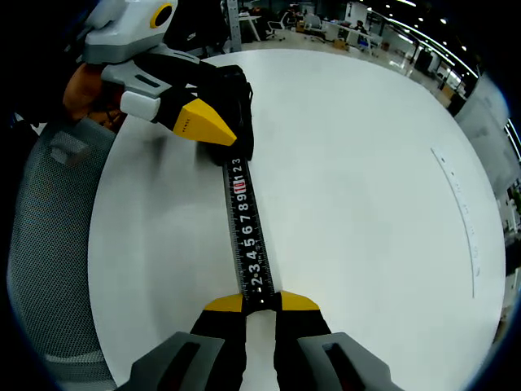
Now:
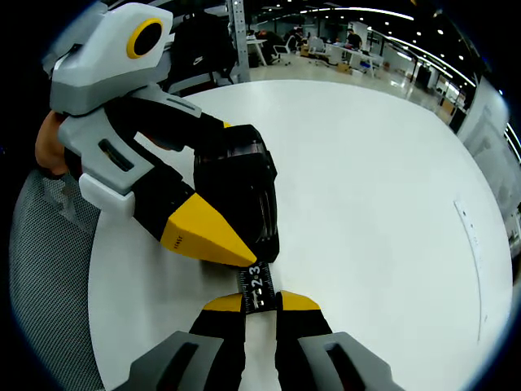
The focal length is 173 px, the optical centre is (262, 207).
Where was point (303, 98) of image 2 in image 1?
[288, 62]
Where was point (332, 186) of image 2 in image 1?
[306, 117]
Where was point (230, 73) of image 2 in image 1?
[223, 47]
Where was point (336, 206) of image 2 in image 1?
[309, 129]
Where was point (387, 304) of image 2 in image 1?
[362, 208]
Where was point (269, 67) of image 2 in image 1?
[263, 42]
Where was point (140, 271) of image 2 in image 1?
[144, 188]
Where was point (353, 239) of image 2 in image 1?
[324, 151]
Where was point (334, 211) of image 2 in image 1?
[308, 132]
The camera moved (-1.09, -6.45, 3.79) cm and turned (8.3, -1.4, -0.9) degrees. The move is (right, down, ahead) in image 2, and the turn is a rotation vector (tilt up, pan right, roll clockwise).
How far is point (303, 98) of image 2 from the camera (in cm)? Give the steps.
Match in image 1: (288, 62)
Lens distortion: too large to triangulate
Depth ≈ 30.1 cm
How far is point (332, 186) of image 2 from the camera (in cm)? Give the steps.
Match in image 1: (306, 117)
Lens distortion: too large to triangulate
Depth ≈ 17.6 cm
